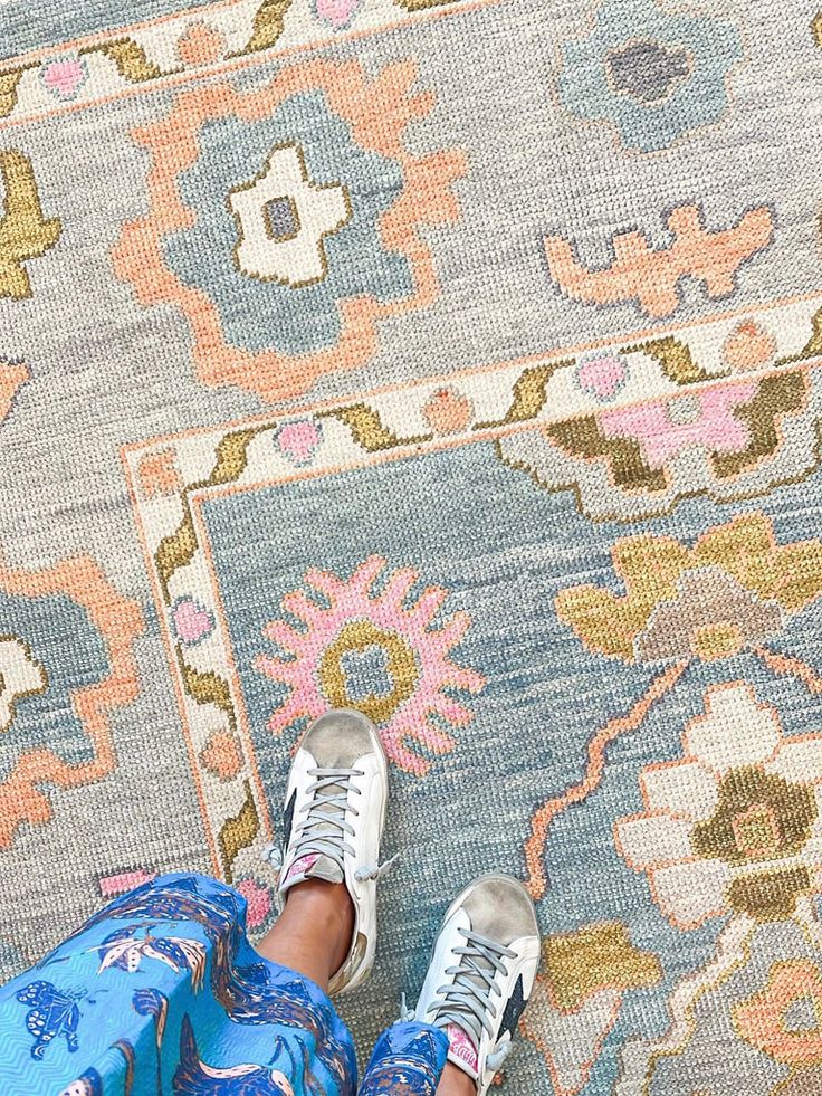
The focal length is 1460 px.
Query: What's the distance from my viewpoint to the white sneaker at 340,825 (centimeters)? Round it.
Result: Roughly 138 centimeters.
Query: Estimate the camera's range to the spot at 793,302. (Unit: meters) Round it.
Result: Roughly 1.37 meters.
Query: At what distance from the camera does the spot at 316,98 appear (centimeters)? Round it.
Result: Roughly 141 centimeters.
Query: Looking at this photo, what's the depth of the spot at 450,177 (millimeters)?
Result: Roughly 1397 millimeters.
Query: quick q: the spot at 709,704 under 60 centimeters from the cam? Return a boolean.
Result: False
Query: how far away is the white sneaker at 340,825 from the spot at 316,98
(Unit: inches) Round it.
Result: Roughly 27 inches.
